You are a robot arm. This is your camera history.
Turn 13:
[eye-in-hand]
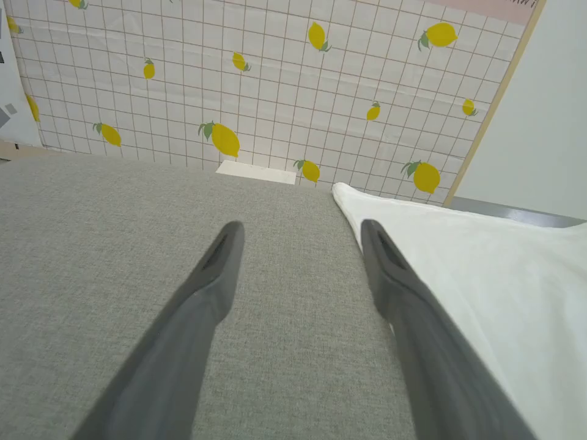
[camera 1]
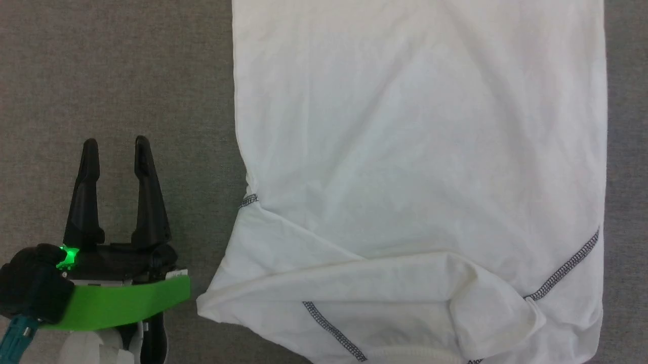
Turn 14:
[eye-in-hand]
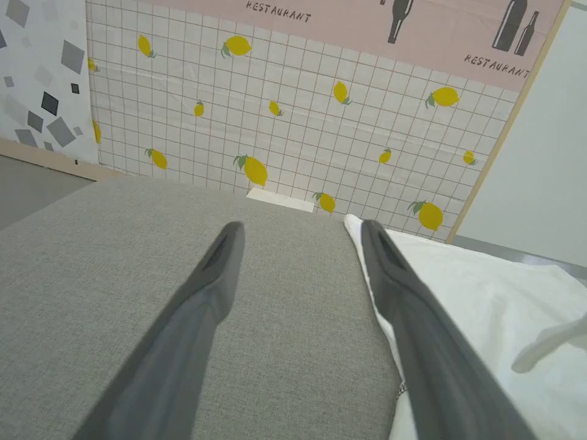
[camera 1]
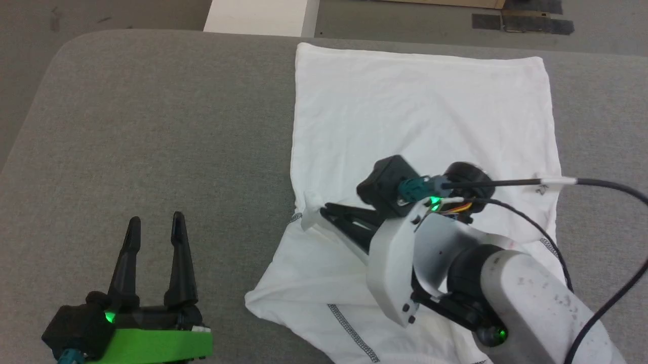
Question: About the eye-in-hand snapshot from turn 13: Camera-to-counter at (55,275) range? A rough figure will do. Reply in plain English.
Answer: From where the picture was taken, the counter at (55,275) is about 207 millimetres away.

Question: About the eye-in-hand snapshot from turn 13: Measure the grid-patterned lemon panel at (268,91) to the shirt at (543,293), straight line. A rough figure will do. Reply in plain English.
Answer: The distance separating the grid-patterned lemon panel at (268,91) and the shirt at (543,293) is roughly 708 millimetres.

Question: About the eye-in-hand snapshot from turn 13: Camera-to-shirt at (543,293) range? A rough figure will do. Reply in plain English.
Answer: The distance between the lens and the shirt at (543,293) is 260 millimetres.

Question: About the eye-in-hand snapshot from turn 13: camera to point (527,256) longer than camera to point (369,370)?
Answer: yes

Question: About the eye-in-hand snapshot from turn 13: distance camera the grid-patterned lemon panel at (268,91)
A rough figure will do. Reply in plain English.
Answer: The camera sees the grid-patterned lemon panel at (268,91) at a depth of 769 millimetres.

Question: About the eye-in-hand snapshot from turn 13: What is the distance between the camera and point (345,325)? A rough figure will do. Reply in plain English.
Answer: Measured from the camera, point (345,325) is 204 millimetres away.

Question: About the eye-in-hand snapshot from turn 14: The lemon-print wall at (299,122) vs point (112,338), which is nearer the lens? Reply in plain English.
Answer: Checking the lemon-print wall at (299,122) against point (112,338), the one with less depth is point (112,338).

